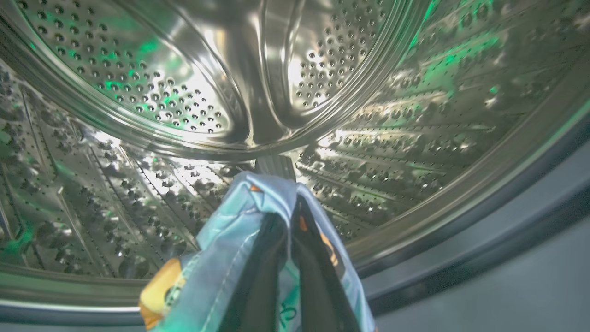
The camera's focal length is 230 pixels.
The spot at (355, 75) lies at roughly 31 cm from the camera.
Between the spot at (476, 202) and the spot at (42, 57), the one lying at greater depth is the spot at (42, 57).
From the lens, the spot at (398, 304) is about 12 cm away.
The range from the camera to the spot at (365, 127) is 30 cm.
A string stretched from the spot at (365, 127) to the spot at (355, 75) would measure 8 cm.
Between the spot at (316, 74) and the spot at (404, 25), the one that comes first in depth is the spot at (404, 25).
The spot at (398, 304) lies at a distance from the spot at (316, 74) of about 28 cm.
The segment joining the spot at (404, 25) and the spot at (476, 202) has a length of 23 cm.
